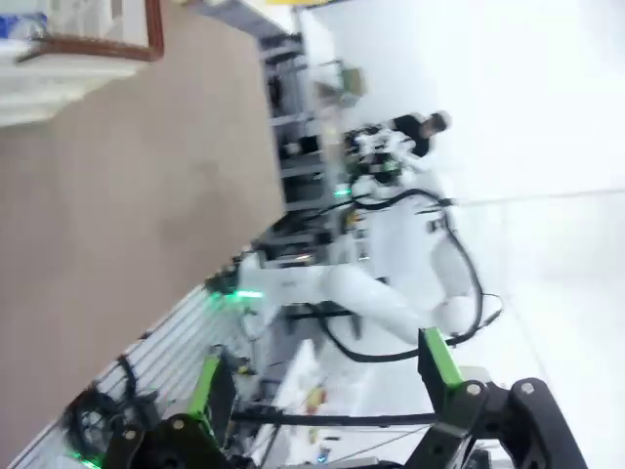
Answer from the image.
Which is further off, point (419,45) or the matte brown tabletop at (128,216)? Answer: point (419,45)
Tell me the distance from the viewpoint to point (392,74). Give it in m. Answer: approximately 3.73 m
Is it point (167,244) or point (410,83) that's farther from the camera? Answer: point (410,83)
what is distance between point (441,66) and the matte brown tabletop at (128,216)
Give it in m. Answer: approximately 4.04 m
How far do you reckon point (36,145) is from point (167,244)? Give it in m. Answer: approximately 0.36 m
Find the depth of point (441,66). Give it in m. Answer: approximately 3.54 m
